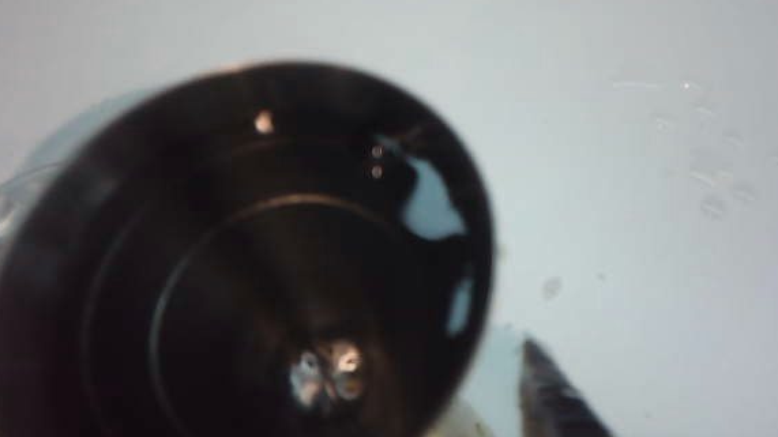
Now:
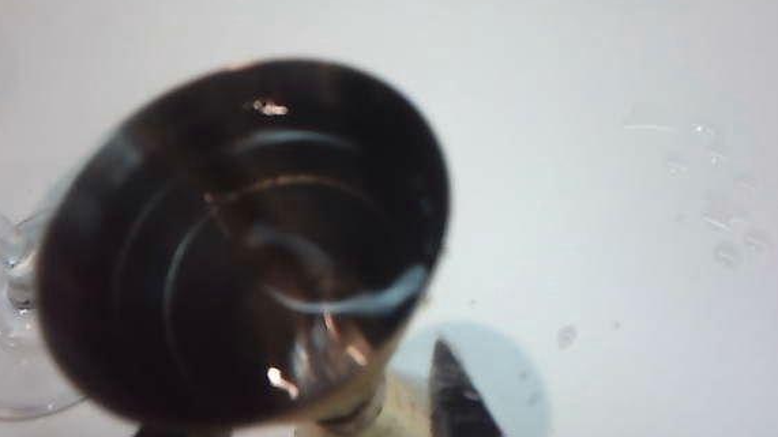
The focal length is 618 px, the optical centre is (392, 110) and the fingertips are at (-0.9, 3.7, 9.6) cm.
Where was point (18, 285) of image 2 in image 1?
out of view
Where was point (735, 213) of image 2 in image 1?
[722, 167]
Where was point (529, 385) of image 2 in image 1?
[514, 337]
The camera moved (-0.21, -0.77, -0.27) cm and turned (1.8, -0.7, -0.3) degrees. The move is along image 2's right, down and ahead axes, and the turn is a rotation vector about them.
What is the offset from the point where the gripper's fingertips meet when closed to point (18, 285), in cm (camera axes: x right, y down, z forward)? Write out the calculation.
Same point in image 1: out of view, so can't triangulate
Depth ≈ 19.3 cm
Right of the camera = (x - centre x) * depth / focal length = (18 - 392) * 19.3 / 618 = -11.7 cm
Down from the camera = (y - centre y) * depth / focal length = (285 - 110) * 19.3 / 618 = 5.5 cm
Offset = (right, down, depth) - fingertips = (-11.7, 5.5, 19.3) - (-0.9, 3.7, 9.6) = (-10.8, 1.8, 9.7) cm
Is that point where the fingertips would close? no
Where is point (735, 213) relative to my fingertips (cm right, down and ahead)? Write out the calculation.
Same point in image 1: (722, 167)
Lens distortion: small
With the camera's turn undone = (722, 167) rotated by (-1.8, 0.7, 0.3) degrees = (733, 189)
Parallax in y = 189 - 213 = -24 px
Pixels from centre = 189 - 110 = 79 px
Depth = (focal length * move down - pixels from centre * move ahead) / parallax = (618 * (-0.77) - 79 * (-0.27)) / (-24) = (-475.86 - (-21.33)) / (-24) = -454.53 / (-24) = 18.9 cm
Right of the camera = (x - centre x) * depth / focal length = (735 - 392) * 18.9 / 618 = 10.5 cm
Down from the camera = (y - centre y) * depth / focal length = (213 - 110) * 18.9 / 618 = 3.1 cm
Offset = (right, down, depth) - fingertips = (10.5, 3.1, 18.9) - (-0.9, 3.7, 9.6) = (11.4, -0.6, 9.3) cm
Is that point where the fingertips would close? no
